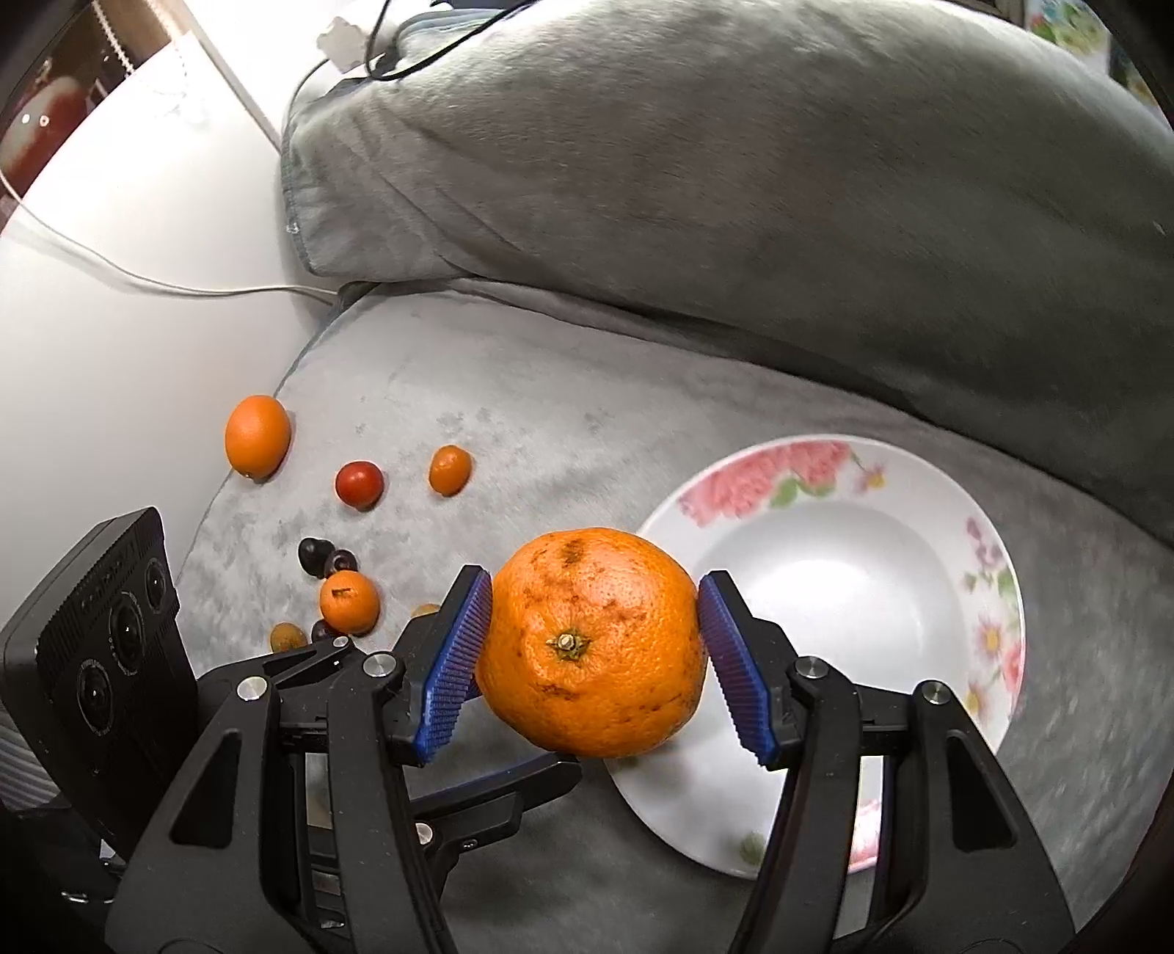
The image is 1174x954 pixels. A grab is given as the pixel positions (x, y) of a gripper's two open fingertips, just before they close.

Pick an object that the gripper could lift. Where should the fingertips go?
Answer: [[428, 467], [479, 480]]

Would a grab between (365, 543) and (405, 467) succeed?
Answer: No

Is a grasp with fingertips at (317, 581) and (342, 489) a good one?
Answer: No

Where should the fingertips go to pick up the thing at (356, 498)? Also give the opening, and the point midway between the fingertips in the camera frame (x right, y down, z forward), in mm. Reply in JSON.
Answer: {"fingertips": [[344, 522], [385, 453]], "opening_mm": 54, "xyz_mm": [-149, 16, 272]}

